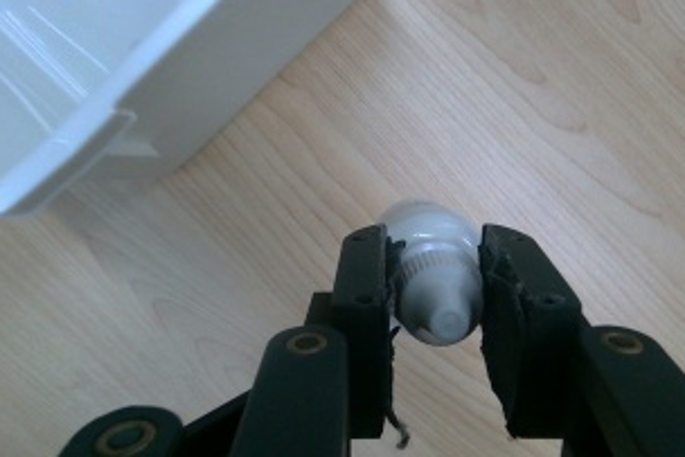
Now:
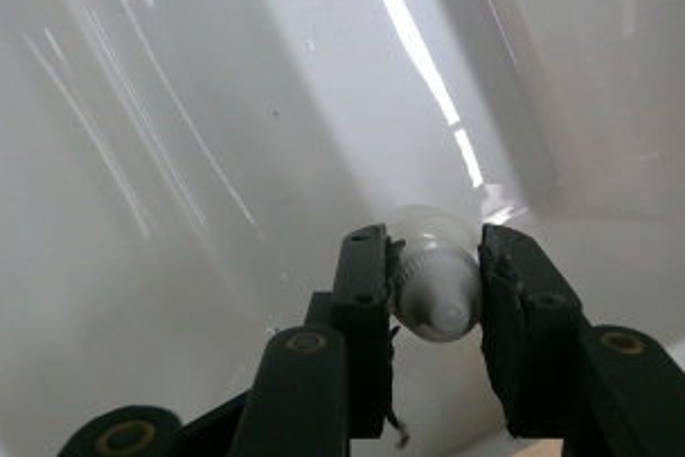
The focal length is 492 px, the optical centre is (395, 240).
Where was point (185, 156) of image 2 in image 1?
[38, 30]
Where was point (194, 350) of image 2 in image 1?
[101, 200]
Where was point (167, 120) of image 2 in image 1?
[12, 2]
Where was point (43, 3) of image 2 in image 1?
out of view
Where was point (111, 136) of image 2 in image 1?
out of view
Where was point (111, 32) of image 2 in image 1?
out of view
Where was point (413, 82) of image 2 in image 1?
out of view
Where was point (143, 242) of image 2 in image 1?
[26, 114]
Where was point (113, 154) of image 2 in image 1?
out of view
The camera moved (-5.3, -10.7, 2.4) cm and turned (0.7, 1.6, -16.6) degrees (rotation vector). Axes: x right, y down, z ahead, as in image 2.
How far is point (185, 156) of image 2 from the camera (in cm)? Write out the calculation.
Same point in image 1: (38, 30)
Lens distortion: small
Corrected for the turn = (38, 30) rotated by (-0.7, -1.6, 16.6) degrees = (95, -63)
Parallax in y = -63 - 156 = -219 px
Pixels from centre = -63 - 240 = -303 px
Depth = (focal length * move down - pixels from centre * move ahead) / parallax = (492 * (-10.7) - (-303) * 2.4) / (-219) = (-5264.4 - (-727.2)) / (-219) = -4537.2 / (-219) = 20.7 cm
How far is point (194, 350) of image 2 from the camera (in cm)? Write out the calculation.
Same point in image 1: (101, 200)
Lens distortion: small
Corrected for the turn = (101, 200) rotated by (-0.7, -1.6, 16.6) degrees = (106, 120)
Parallax in y = 120 - 350 = -230 px
Pixels from centre = 120 - 240 = -120 px
Depth = (focal length * move down - pixels from centre * move ahead) / parallax = (492 * (-10.7) - (-120) * 2.4) / (-230) = (-5264.4 - (-288)) / (-230) = -4976.4 / (-230) = 21.6 cm
